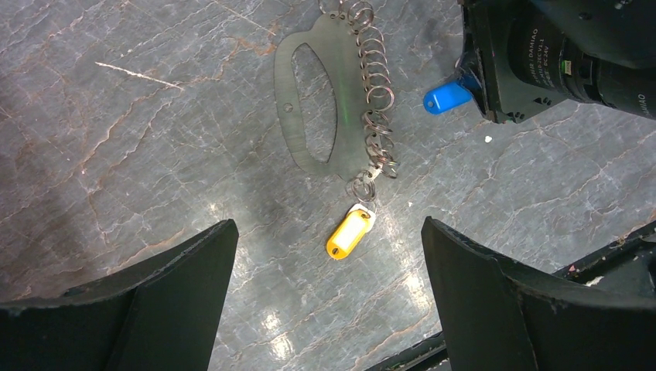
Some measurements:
(1) Hey, is the yellow-gold key within 7 cm of your fingertips right now?
Solution: No
